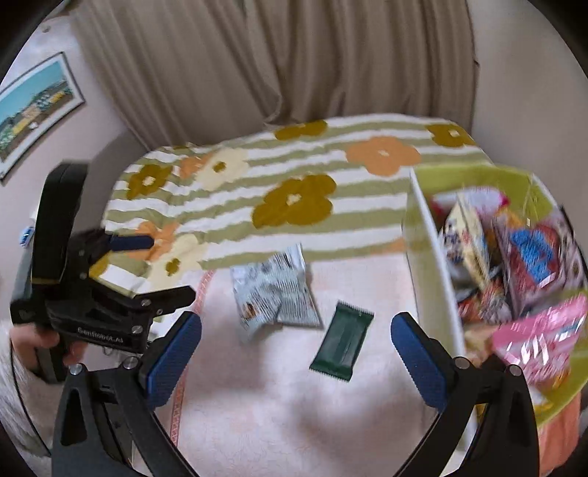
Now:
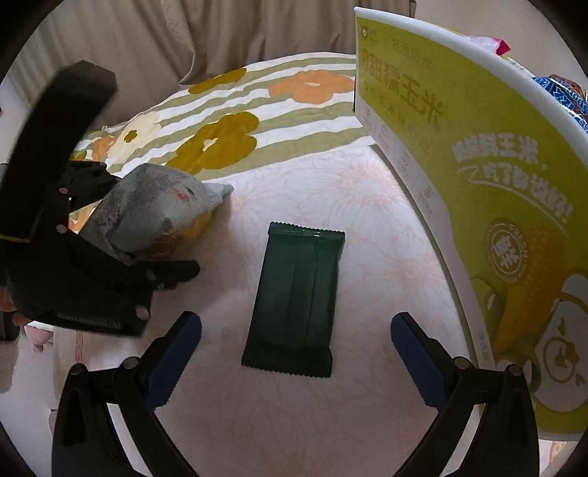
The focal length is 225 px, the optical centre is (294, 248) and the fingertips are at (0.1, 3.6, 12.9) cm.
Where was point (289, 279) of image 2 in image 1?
[341, 334]
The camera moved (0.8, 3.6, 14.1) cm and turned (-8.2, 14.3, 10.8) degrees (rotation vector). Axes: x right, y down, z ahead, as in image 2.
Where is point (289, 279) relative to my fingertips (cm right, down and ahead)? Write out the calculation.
Same point in image 1: (341, 334)
Lens distortion: too large to triangulate
Estimated depth ~ 13.2 cm
Right of the camera = (x - centre x) * depth / focal length = (289 - 294) * 13.2 / 225 = -0.3 cm
Down from the camera = (y - centre y) * depth / focal length = (279 - 248) * 13.2 / 225 = 1.8 cm
Offset = (right, down, depth) - fingertips = (-0.3, 1.8, 13.2) - (0.1, 3.6, 12.9) = (-0.4, -1.8, 0.3) cm
Between the fingers? maybe
